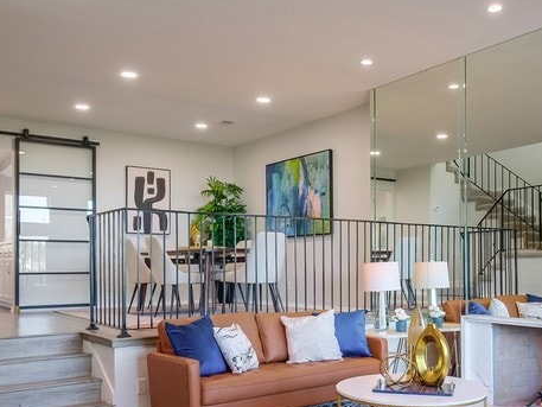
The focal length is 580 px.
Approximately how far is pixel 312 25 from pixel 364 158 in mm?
2567

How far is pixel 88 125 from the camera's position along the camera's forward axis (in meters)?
8.69

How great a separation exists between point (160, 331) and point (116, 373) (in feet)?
1.75

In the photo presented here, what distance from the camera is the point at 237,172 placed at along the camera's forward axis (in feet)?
32.2

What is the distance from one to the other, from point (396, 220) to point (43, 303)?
16.8ft

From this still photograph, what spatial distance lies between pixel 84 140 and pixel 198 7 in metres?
4.65

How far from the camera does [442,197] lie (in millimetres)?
5573

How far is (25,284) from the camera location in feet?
27.1

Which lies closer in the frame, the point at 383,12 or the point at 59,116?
the point at 383,12

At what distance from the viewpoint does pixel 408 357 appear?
3404 millimetres

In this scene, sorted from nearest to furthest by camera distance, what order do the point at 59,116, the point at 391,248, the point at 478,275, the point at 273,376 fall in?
the point at 273,376 < the point at 478,275 < the point at 391,248 < the point at 59,116

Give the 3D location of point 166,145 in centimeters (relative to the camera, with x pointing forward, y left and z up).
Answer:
(940, 157, 87)

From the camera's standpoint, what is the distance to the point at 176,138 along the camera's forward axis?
30.7 ft

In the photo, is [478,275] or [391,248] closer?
[478,275]

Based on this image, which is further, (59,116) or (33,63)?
(59,116)

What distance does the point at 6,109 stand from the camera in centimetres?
786

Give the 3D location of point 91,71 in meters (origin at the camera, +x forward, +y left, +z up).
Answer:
(6.18, 1.74, 1.28)

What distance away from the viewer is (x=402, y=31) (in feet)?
16.0

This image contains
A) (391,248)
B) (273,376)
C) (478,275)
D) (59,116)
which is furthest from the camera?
(59,116)

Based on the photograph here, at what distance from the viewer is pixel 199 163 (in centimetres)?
967

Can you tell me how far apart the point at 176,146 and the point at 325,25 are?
5.06m

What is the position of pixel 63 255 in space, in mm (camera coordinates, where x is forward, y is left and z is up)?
(8576, 2892, -772)

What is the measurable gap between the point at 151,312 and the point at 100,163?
289 cm
